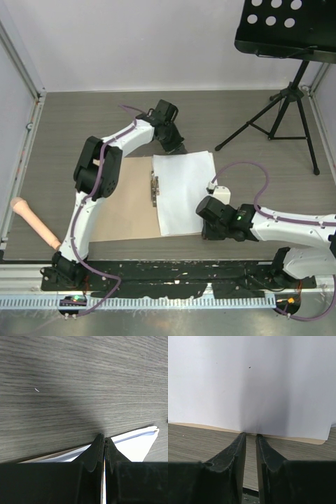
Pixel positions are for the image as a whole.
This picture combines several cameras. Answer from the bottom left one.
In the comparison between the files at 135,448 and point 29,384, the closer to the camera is point 29,384.
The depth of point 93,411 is 4.8 inches.
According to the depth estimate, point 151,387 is 5.4 inches from the camera.
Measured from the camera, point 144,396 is 5.6 inches away.
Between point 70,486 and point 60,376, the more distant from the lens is point 60,376.
